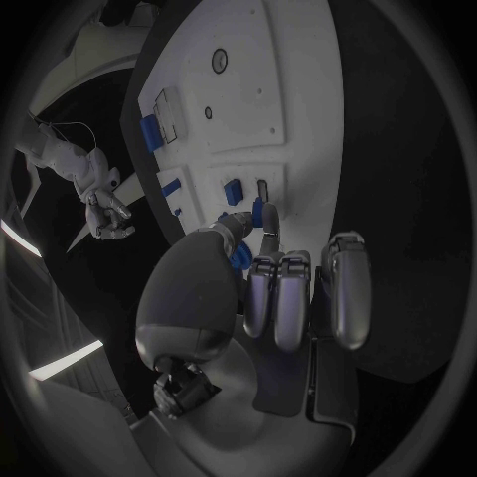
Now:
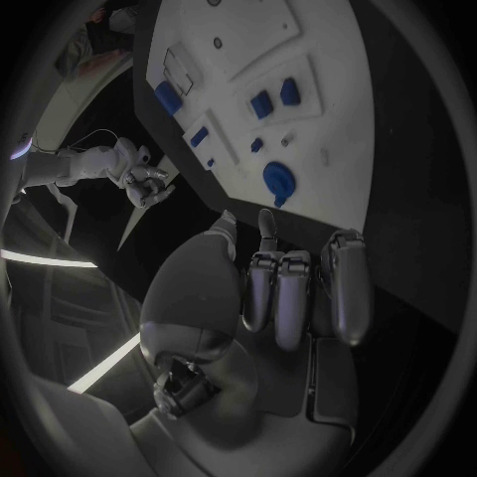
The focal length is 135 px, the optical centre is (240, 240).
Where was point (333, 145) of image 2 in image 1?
[290, 244]
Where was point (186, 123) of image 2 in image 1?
[163, 164]
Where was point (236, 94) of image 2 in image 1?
[213, 169]
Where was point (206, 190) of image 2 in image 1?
[168, 229]
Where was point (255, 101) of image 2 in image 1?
[228, 189]
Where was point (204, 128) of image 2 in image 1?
[178, 180]
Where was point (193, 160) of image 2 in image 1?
[162, 199]
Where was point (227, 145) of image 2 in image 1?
[195, 205]
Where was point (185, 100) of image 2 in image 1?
[166, 146]
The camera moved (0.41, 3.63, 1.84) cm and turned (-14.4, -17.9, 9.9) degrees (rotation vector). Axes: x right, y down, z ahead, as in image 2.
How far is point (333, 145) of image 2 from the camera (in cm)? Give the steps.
In image 1: (290, 244)
Lens distortion: too large to triangulate
Depth ≈ 11.8 cm
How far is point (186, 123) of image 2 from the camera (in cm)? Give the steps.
In image 1: (163, 164)
Lens distortion: too large to triangulate
Depth ≈ 26.9 cm
